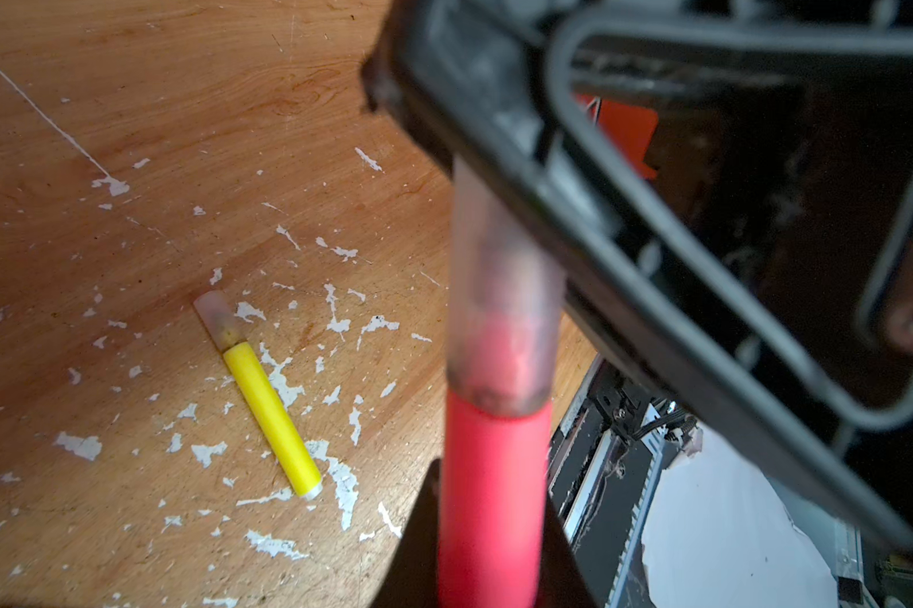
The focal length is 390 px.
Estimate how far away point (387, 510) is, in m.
0.26
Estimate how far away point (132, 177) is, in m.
0.25
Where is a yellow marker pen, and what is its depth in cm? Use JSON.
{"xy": [221, 322], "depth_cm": 23.6}
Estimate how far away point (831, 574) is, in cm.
54.1
